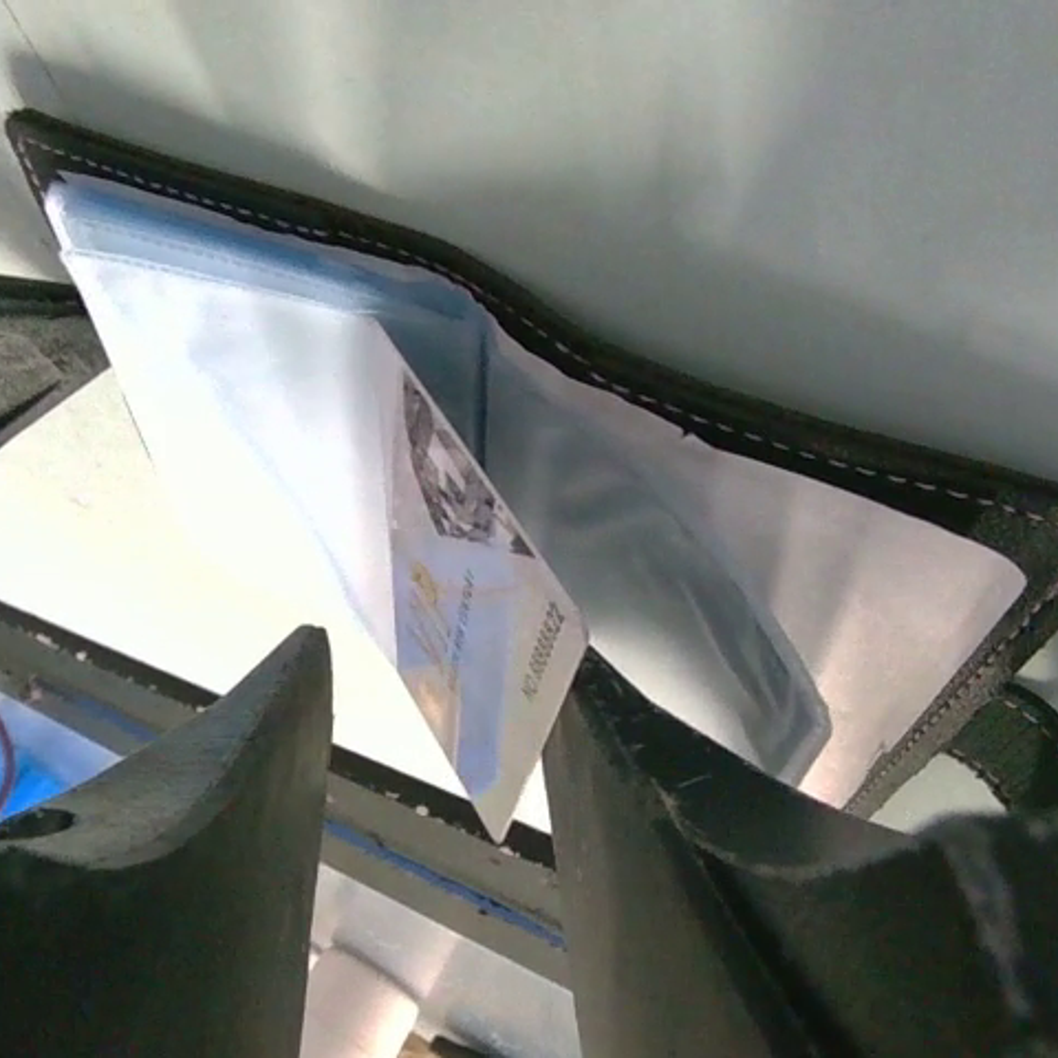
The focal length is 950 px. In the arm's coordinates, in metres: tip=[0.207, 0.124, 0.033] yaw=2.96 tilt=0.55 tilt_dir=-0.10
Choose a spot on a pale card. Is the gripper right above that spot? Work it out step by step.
Pale card: at (477, 583)
Going straight down, the gripper lands at: (434, 642)
Error right in the picture: about 0.010 m
Error up in the picture: about 0.032 m
Picture right, in the arm's axes = (cos(yaw), sin(yaw)) = (cos(2.96), sin(2.96)) = (-0.984, 0.181)
Picture up, in the arm's axes = (-sin(yaw), cos(yaw)) = (-0.181, -0.984)
Move = error right * picture right + error up * picture up = 0.010 * (-0.984, 0.181) + 0.032 * (-0.181, -0.984) = (-0.016, -0.030) m
New position = tip + move = (0.207, 0.124) + (-0.016, -0.030) = (0.191, 0.094) m
Length of the move = sqrt((-0.016)^2 + (-0.030)^2) = 0.034 m
Lined up (within 0.02 m)? 0.034 >= 0.02, so no
